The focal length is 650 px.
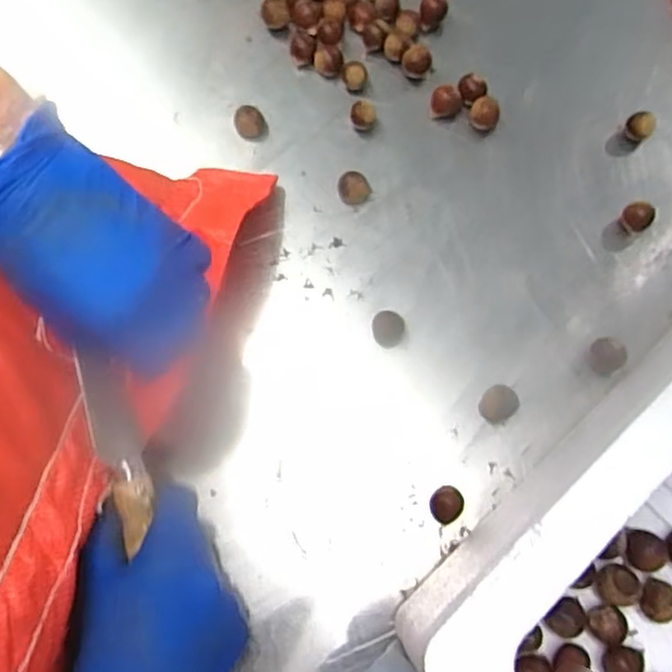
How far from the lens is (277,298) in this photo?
1.554ft

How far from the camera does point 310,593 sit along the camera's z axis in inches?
15.94

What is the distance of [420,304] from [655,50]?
0.984 ft

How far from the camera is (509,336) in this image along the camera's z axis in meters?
0.46

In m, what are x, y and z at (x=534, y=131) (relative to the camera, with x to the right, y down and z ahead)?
(0.159, -0.163, 0.518)

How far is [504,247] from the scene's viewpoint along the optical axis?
48.3cm

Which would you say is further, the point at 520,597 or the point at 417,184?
the point at 417,184

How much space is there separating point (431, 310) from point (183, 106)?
0.26 metres

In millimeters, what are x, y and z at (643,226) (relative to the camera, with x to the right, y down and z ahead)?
(223, -80, 471)

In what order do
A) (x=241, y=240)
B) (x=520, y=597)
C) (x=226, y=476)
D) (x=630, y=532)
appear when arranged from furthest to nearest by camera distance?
1. (x=241, y=240)
2. (x=226, y=476)
3. (x=630, y=532)
4. (x=520, y=597)

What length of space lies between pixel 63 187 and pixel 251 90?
0.29 metres

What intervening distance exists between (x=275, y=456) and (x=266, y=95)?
0.29m

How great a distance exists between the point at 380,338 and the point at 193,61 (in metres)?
0.28

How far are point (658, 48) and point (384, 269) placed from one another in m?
0.30

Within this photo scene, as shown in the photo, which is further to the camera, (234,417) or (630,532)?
(234,417)

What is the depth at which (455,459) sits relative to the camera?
43.2 cm

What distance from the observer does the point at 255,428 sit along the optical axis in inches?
17.65

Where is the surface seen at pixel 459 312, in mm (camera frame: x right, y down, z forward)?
(89, -17, 468)

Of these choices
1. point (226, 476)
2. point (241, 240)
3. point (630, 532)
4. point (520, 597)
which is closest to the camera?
point (520, 597)

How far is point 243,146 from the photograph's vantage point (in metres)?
0.51

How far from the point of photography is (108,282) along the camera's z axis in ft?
0.97

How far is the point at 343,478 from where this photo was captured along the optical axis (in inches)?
17.16
